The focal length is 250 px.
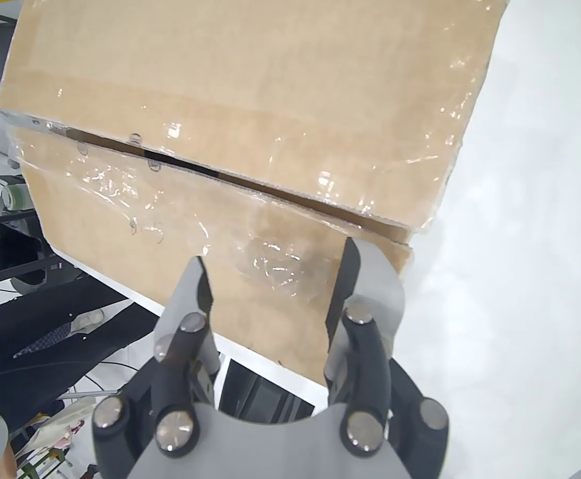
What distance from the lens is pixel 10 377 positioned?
0.508 meters

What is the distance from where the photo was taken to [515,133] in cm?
22.9

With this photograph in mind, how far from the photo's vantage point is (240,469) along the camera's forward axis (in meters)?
0.049

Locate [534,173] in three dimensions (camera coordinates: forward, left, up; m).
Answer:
(0.232, -0.229, 0.061)

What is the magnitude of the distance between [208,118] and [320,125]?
0.191ft

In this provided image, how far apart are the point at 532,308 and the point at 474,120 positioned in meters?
0.204

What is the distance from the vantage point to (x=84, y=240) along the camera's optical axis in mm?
210

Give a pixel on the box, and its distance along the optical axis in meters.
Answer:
(247, 83), 0.120 meters

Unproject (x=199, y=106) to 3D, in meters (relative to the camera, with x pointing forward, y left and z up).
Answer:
(0.128, 0.048, 0.068)

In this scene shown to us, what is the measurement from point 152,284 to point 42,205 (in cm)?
13.5

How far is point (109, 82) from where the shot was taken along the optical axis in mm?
140

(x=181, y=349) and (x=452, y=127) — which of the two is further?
(x=452, y=127)

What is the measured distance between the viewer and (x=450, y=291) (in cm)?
28.5

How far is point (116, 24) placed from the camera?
0.448 ft

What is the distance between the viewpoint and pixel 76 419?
3.115 ft

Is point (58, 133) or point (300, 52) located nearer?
point (300, 52)

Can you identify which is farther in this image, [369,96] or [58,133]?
[58,133]

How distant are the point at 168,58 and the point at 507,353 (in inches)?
16.36
